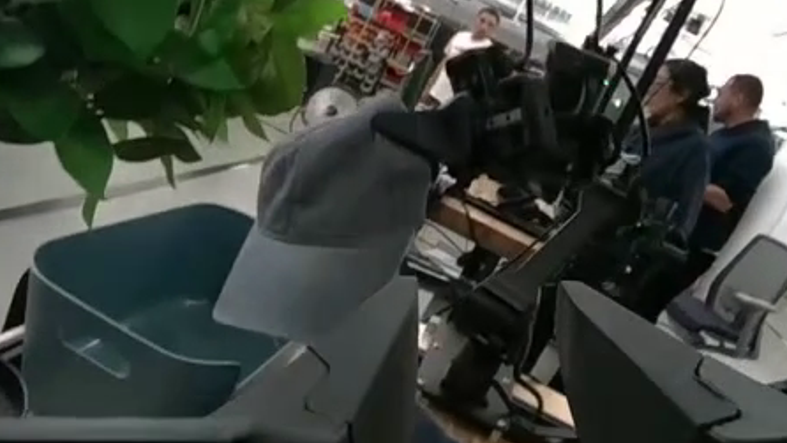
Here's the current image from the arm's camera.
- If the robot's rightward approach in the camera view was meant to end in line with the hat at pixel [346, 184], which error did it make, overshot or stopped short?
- Overshot
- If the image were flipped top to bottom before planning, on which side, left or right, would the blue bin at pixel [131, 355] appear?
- Left
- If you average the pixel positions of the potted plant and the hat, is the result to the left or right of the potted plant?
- Right
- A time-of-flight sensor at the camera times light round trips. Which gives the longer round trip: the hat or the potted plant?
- The hat
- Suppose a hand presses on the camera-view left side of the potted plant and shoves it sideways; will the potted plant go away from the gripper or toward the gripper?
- Toward the gripper
